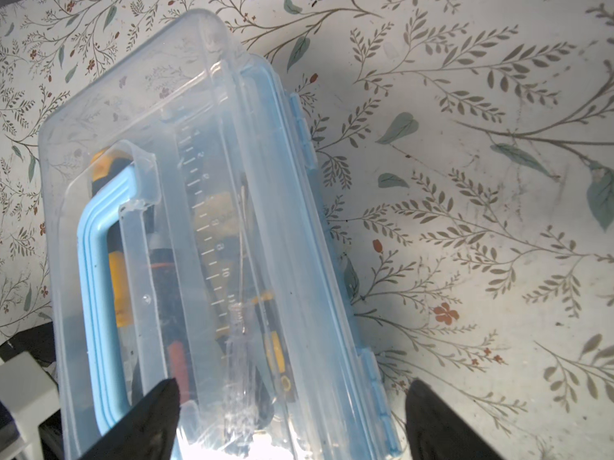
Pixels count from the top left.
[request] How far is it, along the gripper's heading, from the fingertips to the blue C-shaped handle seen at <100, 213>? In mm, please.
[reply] roughly 77 mm
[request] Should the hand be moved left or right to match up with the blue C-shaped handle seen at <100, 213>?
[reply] left
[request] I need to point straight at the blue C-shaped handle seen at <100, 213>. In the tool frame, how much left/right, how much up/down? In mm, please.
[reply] 100 mm to the left, 33 mm up
